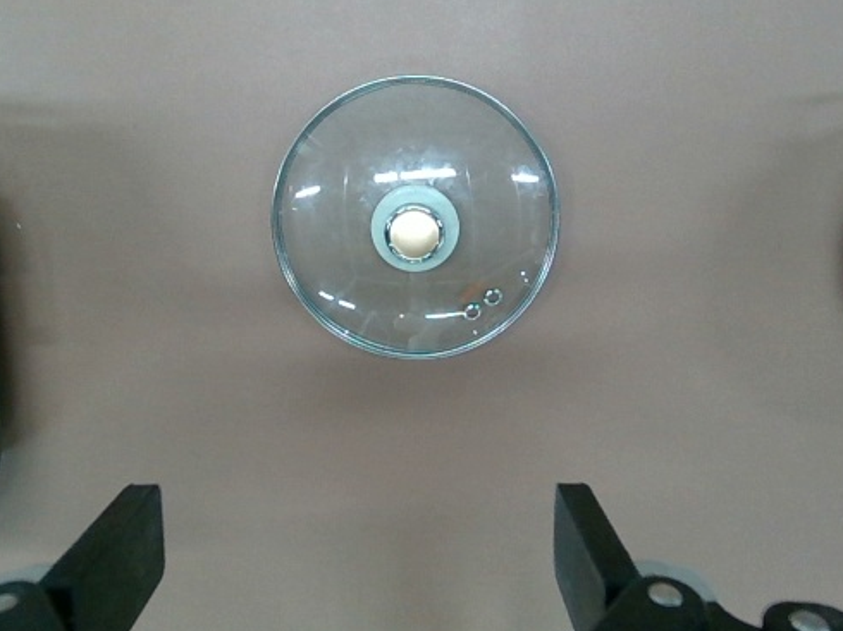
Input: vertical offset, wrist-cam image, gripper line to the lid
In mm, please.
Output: Moving 56 mm up aligns it.
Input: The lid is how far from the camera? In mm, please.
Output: The camera is 513 mm from the lid.
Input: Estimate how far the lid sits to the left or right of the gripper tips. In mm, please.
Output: Close to 19 mm right.
